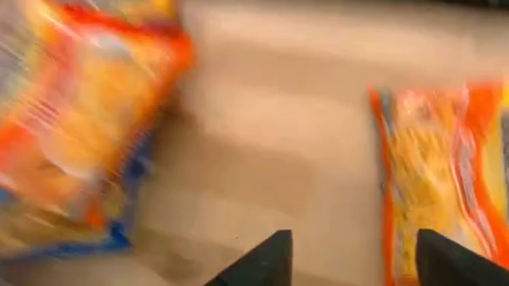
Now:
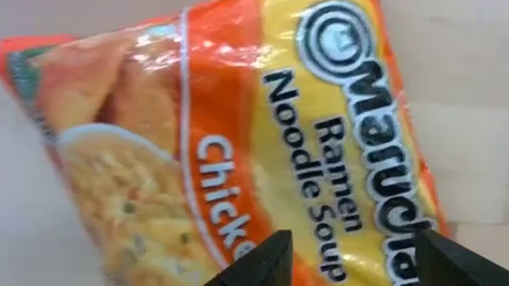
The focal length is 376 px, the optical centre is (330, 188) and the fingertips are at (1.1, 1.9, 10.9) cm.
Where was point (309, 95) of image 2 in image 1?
out of view
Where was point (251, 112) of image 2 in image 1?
[488, 124]
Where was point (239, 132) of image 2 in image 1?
[481, 131]
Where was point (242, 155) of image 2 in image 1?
[480, 140]
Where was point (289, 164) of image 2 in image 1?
[502, 150]
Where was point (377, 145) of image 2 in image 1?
out of view
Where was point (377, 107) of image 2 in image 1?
out of view
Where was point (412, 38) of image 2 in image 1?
out of view
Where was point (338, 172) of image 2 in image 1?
out of view
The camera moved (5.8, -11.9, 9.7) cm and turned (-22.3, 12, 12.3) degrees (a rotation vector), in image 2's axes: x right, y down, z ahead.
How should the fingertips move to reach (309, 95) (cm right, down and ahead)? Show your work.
Same point in image 1: out of view, so can't triangulate
Depth by eye ≈ 11.1 cm
Right of the camera = (x − centre x) × depth ÷ focal length = (309 − 330) × 11.1 ÷ 376 = -0.6 cm
Down from the camera = (y − centre y) × depth ÷ focal length = (95 − 188) × 11.1 ÷ 376 = -2.7 cm
Offset = (right, down, depth) − fingertips = (-0.6, -2.7, 11.1) − (1.1, 1.9, 10.9) = (-1.7, -4.6, 0.2) cm
If I closed now, would that point be between the fingertips? no
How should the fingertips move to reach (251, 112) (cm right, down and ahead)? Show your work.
Same point in image 1: (488, 124)
Lens distortion: small
Corrected for the turn = (488, 124) rotated by (22.3, -12, -12.3) degrees = (385, -65)
Disparity in y = -65 − 112 = -177 px
Pixels from centre = -65 − 188 = -253 px
Depth = (focal length × move down − pixels from centre × move ahead) ÷ disparity = (376 × (-11.9) − (-253) × 9.7) ÷ (-177) = (-4474.4 − (-2454.1)) ÷ (-177) = -2020.3 ÷ (-177) = 11.4 cm
Right of the camera = (x − centre x) × depth ÷ focal length = (251 − 330) × 11.4 ÷ 376 = -2.4 cm
Down from the camera = (y − centre y) × depth ÷ focal length = (112 − 188) × 11.4 ÷ 376 = -2.3 cm
Offset = (right, down, depth) − fingertips = (-2.4, -2.3, 11.4) − (1.1, 1.9, 10.9) = (-3.5, -4.2, 0.5) cm
If I closed now, would that point be between the fingertips? no
